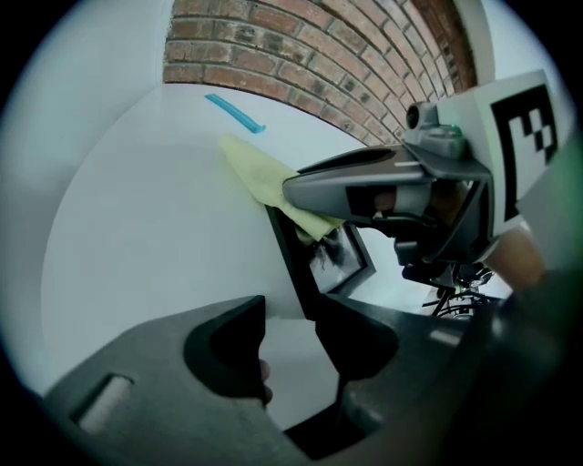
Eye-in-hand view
Input: Of the spot at pixel (x=301, y=129) and the spot at pixel (x=188, y=295), which sits deeper in the scene? Answer in a sentence.
Output: Of the spot at pixel (x=301, y=129) and the spot at pixel (x=188, y=295), the camera is farther from the spot at pixel (x=301, y=129).
Input: Give me the range from the camera to the spot at pixel (x=376, y=198). Tell me briefly.
Output: The depth of the spot at pixel (x=376, y=198) is 0.069 metres.
Input: What is the Euclidean distance between the spot at pixel (x=167, y=164) and the spot at pixel (x=279, y=262)? Answer in a sentence.
Output: Measured point to point, the spot at pixel (x=167, y=164) and the spot at pixel (x=279, y=262) are 0.158 metres apart.
Input: which of the spot at pixel (x=167, y=164) and the spot at pixel (x=368, y=268) does the camera see from farther away
Answer in a sentence.
Output: In this photo, of the spot at pixel (x=167, y=164) and the spot at pixel (x=368, y=268), the more distant one is the spot at pixel (x=368, y=268).
Input: Where along the depth axis is the spot at pixel (x=279, y=262), counting from the camera? Answer in a sentence.
Output: Along the camera's viewing axis, the spot at pixel (x=279, y=262) is 0.123 metres out.
Input: Along the viewing direction, how far away is the spot at pixel (x=276, y=231)? Answer in a sentence.
Output: The scene depth at the spot at pixel (x=276, y=231) is 0.130 metres.
Input: How distant is the spot at pixel (x=188, y=295) from the spot at pixel (x=376, y=198)? Answer in a sentence.
Output: The Euclidean distance from the spot at pixel (x=376, y=198) to the spot at pixel (x=188, y=295) measures 0.139 metres.
